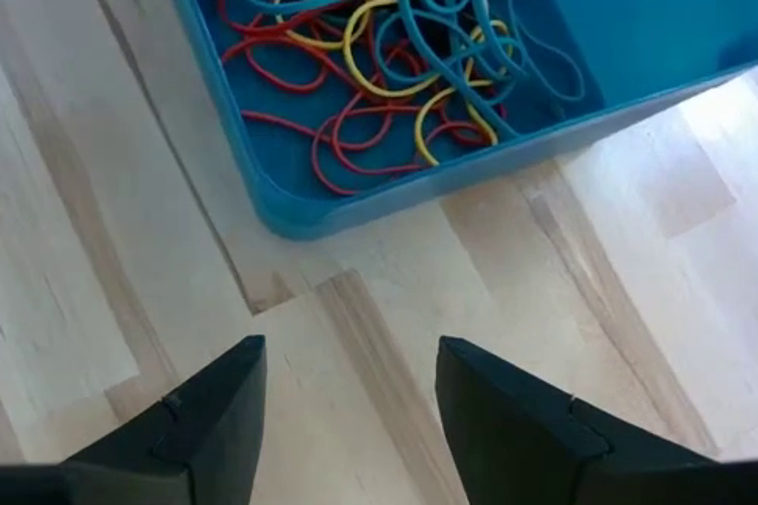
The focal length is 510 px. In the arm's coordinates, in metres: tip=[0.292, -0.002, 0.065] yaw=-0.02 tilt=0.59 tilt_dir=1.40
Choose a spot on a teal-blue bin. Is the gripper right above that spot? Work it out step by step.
Teal-blue bin: at (657, 49)
Spot straight below the gripper: (320, 376)
Gap right in the picture ≈ 0.141 m
Gap up in the picture ≈ 0.135 m
Picture right, in the arm's axes = (cos(yaw), sin(yaw)) = (cos(-0.02), sin(-0.02)) = (1.000, -0.020)
Picture up, in the arm's axes = (-sin(yaw), cos(yaw)) = (0.020, 1.000)
Move = gap right · picture right + gap up · picture up = 0.141 · (1.000, -0.020) + 0.135 · (0.020, 1.000) = (0.144, 0.132) m
Goal = tip + move = (0.292, -0.002) + (0.144, 0.132) = (0.436, 0.130) m
Length of the move = √(0.144² + 0.132²) = 0.195 m
Lined up (within 0.02 m)? 0.195 ≥ 0.02, so no
